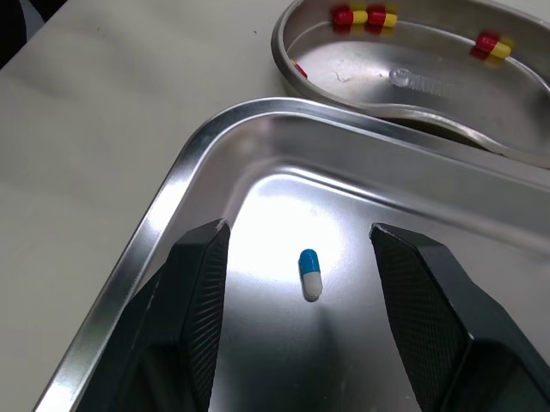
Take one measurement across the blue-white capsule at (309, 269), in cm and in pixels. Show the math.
Physical size: about 2.0 cm
Edges: (306, 250), (315, 300)
Size in pixels = sqrt((315 - 306)^2 + (300 - 250)^2) = 51 px
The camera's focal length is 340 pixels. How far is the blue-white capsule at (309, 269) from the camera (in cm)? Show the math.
Distance from the camera = focal length * physical size / size in pixels = 340 * 2.0 / 51 = 13.3 cm
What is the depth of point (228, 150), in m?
0.141
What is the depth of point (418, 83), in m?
0.194
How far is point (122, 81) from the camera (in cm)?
18.2
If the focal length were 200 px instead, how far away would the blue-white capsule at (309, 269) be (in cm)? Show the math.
Distance from the camera = focal length * physical size / size in pixels = 200 * 2.0 / 51 = 7.8 cm
